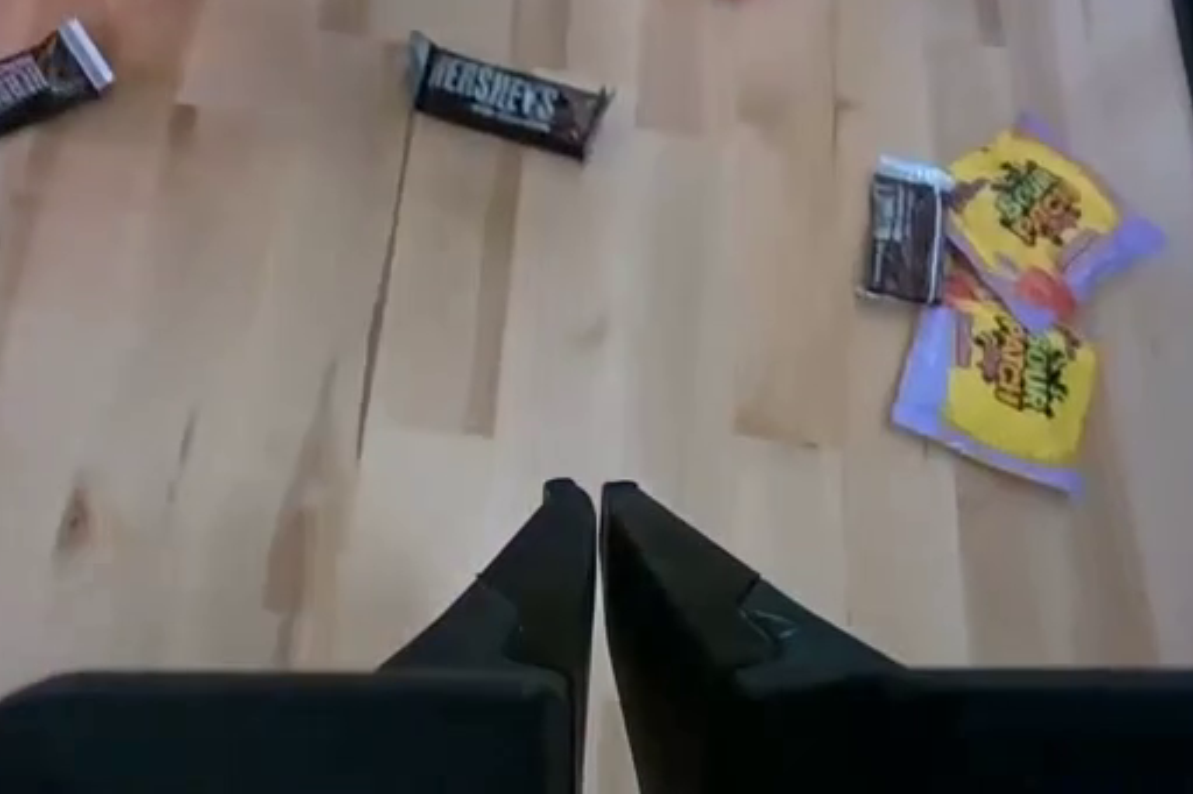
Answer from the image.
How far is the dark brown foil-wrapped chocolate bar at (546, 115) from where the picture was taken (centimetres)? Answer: 29.4 centimetres
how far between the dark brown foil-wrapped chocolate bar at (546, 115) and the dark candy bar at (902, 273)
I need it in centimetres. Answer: 15.5 centimetres
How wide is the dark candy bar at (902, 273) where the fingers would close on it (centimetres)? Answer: 2.9 centimetres
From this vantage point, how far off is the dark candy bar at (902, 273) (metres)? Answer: 0.300 metres
